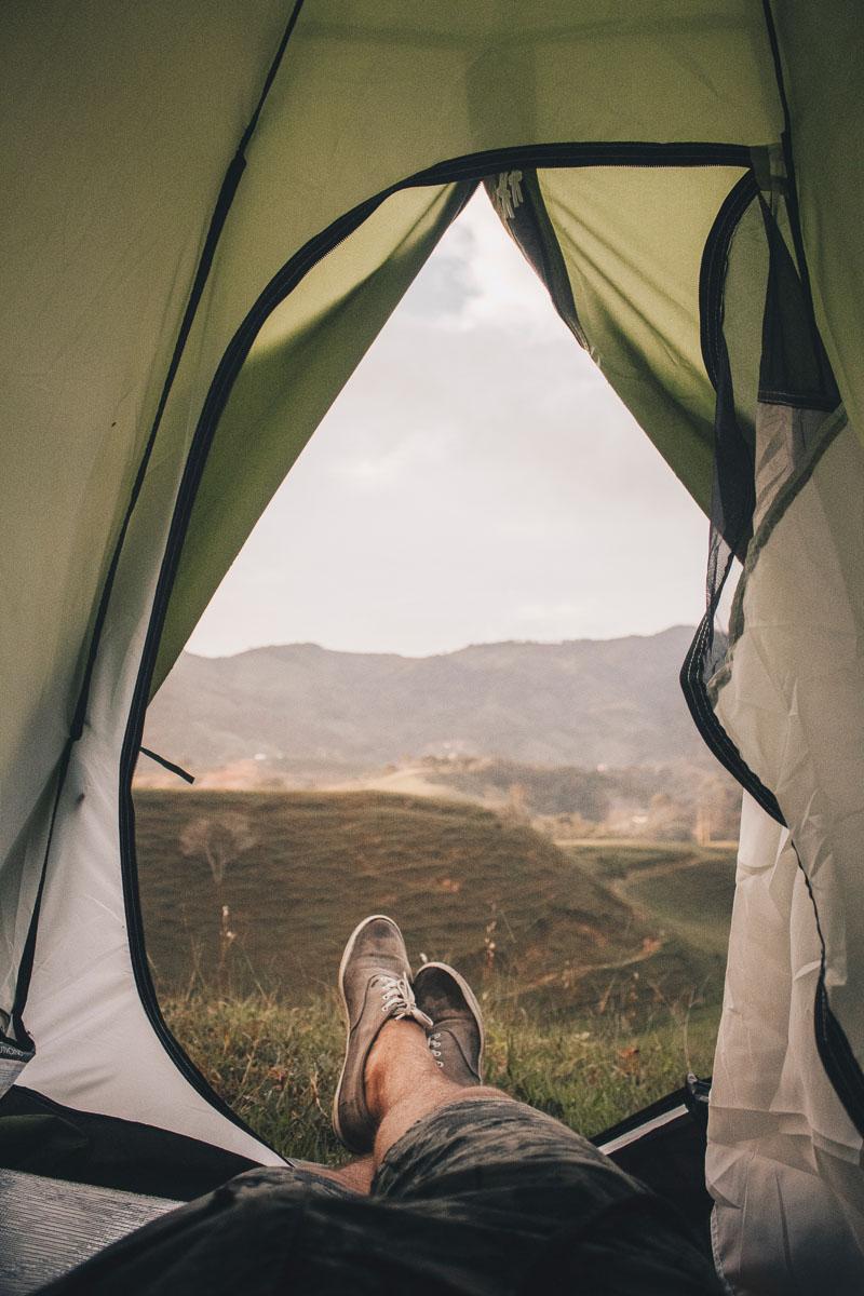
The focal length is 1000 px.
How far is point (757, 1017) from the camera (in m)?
0.903
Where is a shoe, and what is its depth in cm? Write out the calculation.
Location: (367, 1017)
Opposite edges: (349, 1147), (382, 914)
Size in pixels = √((382 − 349)² + (1147 − 914)²) = 235 px
Actual size ≈ 27.0 cm
Depth = focal length × actual size / size in pixels = 1000 × 27.0 / 235 = 114.9 cm
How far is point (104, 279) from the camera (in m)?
0.946
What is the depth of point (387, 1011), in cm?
112.6
